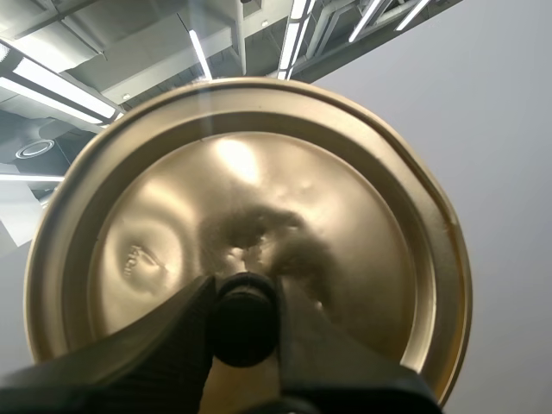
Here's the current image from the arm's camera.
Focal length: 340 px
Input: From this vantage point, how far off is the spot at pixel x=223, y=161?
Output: ~13.8 centimeters
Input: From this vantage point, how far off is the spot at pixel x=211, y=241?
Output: ~13.7 centimeters
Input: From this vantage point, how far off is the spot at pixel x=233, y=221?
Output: ~13.7 centimeters
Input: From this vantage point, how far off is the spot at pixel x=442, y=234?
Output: ~13.0 centimeters
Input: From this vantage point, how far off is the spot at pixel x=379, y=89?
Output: ~51.6 centimeters
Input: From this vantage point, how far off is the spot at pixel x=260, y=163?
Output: ~13.8 centimeters
